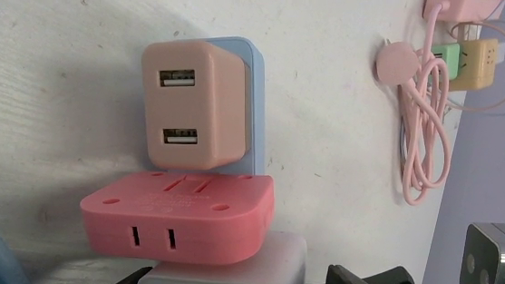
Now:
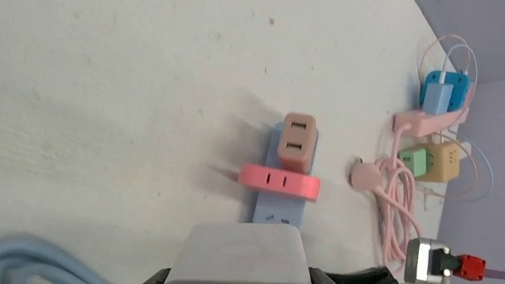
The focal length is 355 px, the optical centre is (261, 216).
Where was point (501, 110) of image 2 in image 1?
out of view
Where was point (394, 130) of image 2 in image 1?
[425, 13]
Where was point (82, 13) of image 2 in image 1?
out of view
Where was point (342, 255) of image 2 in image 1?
[360, 173]
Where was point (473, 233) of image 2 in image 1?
[489, 163]
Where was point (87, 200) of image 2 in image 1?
out of view
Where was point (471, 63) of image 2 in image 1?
out of view
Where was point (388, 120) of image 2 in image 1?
out of view
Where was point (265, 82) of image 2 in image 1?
out of view
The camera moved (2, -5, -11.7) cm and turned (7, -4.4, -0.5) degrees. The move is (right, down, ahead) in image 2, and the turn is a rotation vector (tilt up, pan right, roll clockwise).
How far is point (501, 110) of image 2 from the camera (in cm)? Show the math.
Match in image 1: out of view, so can't triangulate
Depth ≈ 72.3 cm
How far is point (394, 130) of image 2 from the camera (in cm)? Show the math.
Match in image 1: (425, 13)
Lens distortion: small
Without the rotation = (425, 13) rotated by (-7, 4.4, 0.5) degrees = (450, 62)
Parallax in y = 62 - 130 = -68 px
Pixels from centre = 62 - 216 = -154 px
Depth = (focal length * move down - pixels from centre * move ahead) / parallax = (355 * (-5) - (-154) * (-11.7)) / (-68) = (-1775 - 1801.8) / (-68) = -3576.8 / (-68) = 52.6 cm
